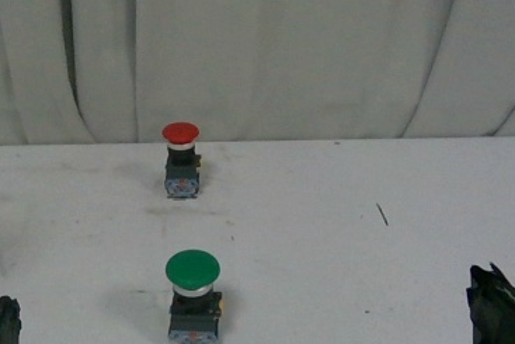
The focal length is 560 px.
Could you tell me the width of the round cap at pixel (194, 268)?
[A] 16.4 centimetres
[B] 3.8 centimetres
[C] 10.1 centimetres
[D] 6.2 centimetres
B
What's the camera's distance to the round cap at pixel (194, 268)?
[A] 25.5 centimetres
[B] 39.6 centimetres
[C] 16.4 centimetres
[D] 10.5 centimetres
B
